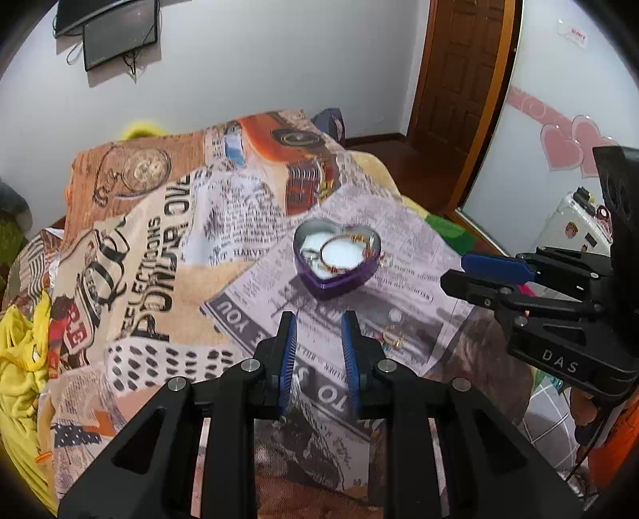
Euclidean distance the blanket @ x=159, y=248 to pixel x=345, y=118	67.7 inches
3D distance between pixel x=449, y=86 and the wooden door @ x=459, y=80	4.3 inches
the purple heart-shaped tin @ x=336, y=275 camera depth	9.3 inches
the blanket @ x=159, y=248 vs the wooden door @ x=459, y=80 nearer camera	the blanket
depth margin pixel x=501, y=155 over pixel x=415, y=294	23.3 inches
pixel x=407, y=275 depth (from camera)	10.7 inches
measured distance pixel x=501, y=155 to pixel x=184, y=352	51.0 inches
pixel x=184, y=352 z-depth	7.3 inches
